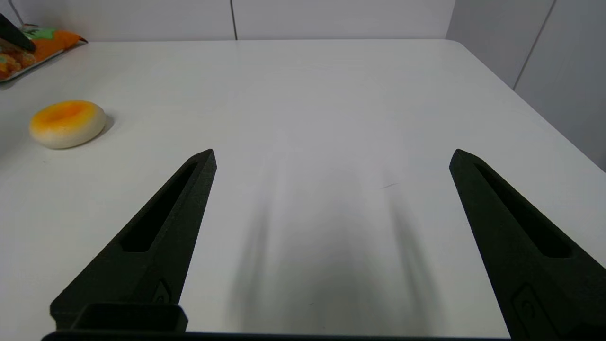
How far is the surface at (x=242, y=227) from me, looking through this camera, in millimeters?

249 millimeters

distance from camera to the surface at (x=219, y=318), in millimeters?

193 millimeters

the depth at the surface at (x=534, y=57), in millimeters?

486 millimeters

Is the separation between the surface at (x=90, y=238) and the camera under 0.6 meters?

Yes

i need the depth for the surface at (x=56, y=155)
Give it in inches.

12.6 inches

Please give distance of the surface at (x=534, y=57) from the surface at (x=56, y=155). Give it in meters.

0.674 meters

